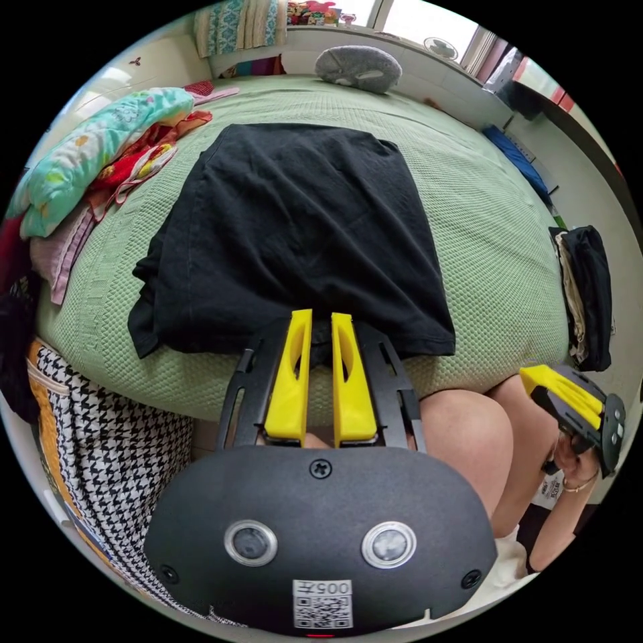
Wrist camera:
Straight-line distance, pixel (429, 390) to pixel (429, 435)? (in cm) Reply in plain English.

In the real scene, pixel (429, 390) and pixel (429, 435) are separated by 6.2cm, point to point.

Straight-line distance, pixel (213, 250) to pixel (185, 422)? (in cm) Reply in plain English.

In the real scene, pixel (213, 250) and pixel (185, 422) are separated by 64.8cm, point to point.

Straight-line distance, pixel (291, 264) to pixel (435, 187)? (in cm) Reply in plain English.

In the real scene, pixel (291, 264) and pixel (435, 187) are separated by 32.5cm, point to point.

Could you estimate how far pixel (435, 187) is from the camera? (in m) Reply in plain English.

Pixel (435, 187) sits 0.264m from the camera.

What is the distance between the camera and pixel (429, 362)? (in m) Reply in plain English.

The z-distance from the camera to pixel (429, 362) is 0.208m.

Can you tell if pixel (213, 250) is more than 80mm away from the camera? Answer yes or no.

Yes

